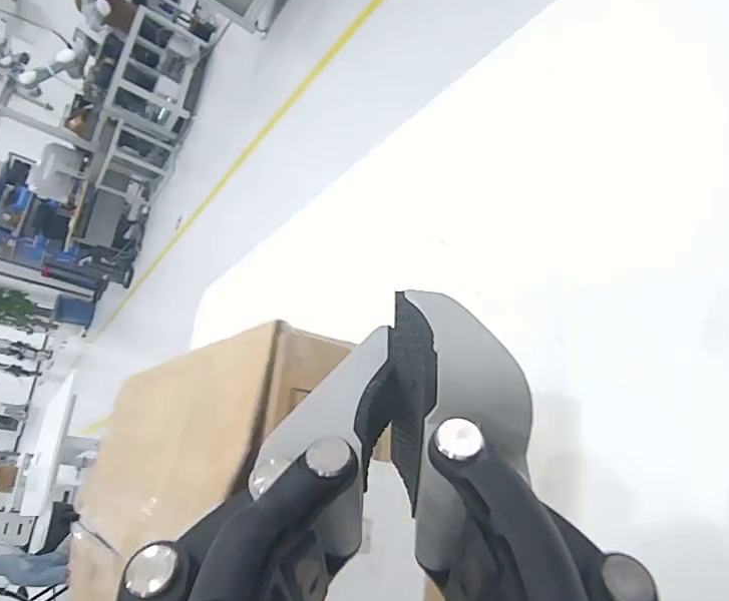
[INFO] nearest to cam (the spot at x=711, y=12|the spot at x=89, y=312): The spot at x=711, y=12.
[INFO] farther of the spot at x=360, y=416 and the spot at x=630, y=140: The spot at x=630, y=140.
[INFO] depth of the spot at x=124, y=122: 15 ft.
[INFO] sensor-to-spot at x=78, y=347 distance: 19 ft.
[INFO] lens-to-spot at x=361, y=142 distance: 6 ft.
